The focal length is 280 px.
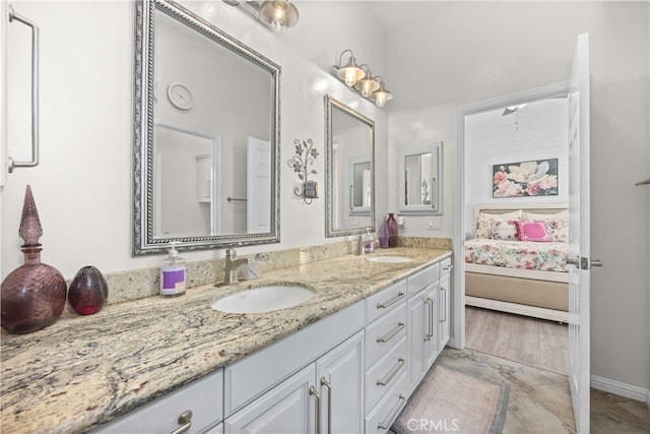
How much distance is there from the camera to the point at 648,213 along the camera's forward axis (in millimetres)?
1726

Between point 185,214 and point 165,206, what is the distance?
0.09 metres

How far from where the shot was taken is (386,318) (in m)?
1.32

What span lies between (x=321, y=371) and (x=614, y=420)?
191 centimetres

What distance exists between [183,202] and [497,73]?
2484mm

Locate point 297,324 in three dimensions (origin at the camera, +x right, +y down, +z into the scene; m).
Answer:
(-0.08, 0.31, 0.79)

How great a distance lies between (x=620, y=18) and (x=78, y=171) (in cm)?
308

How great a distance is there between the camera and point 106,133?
95 cm

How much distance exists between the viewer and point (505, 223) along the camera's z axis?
4434 millimetres

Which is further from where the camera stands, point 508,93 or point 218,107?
point 508,93

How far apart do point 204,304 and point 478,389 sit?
1.86 m

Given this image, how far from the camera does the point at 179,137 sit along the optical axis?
1.16 metres

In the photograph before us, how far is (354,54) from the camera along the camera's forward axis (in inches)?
89.4

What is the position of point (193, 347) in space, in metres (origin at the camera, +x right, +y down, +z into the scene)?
(-0.30, 0.30, 0.64)

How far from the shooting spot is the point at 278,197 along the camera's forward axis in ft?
5.19

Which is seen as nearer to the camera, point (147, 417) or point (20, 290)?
point (147, 417)

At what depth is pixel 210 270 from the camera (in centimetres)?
123

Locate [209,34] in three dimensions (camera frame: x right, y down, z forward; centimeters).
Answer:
(-52, -83, 126)

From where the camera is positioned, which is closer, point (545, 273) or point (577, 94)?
point (577, 94)

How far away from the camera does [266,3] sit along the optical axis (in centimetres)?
136

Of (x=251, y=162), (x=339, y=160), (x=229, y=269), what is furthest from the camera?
(x=339, y=160)

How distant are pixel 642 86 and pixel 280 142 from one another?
7.49ft

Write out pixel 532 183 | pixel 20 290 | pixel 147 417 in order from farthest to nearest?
pixel 532 183 > pixel 20 290 > pixel 147 417
